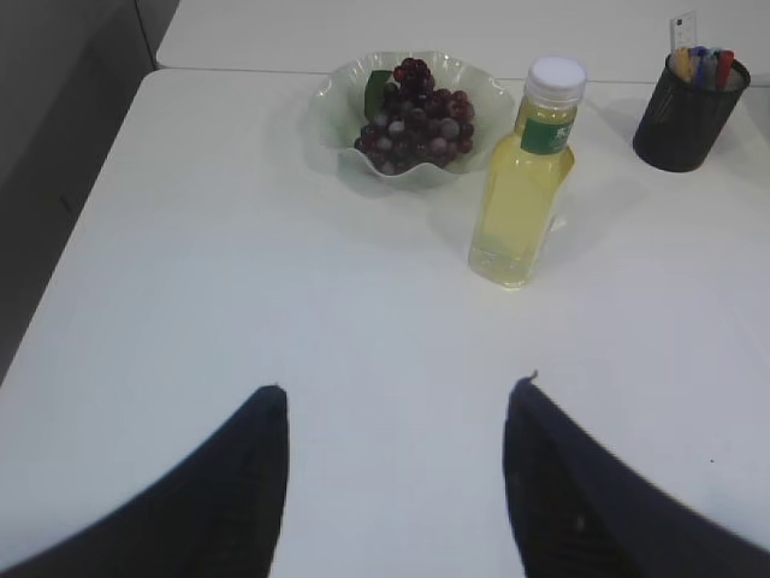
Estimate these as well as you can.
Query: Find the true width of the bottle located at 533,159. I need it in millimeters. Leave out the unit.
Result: 55
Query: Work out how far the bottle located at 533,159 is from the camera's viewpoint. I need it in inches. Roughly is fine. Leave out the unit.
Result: 17
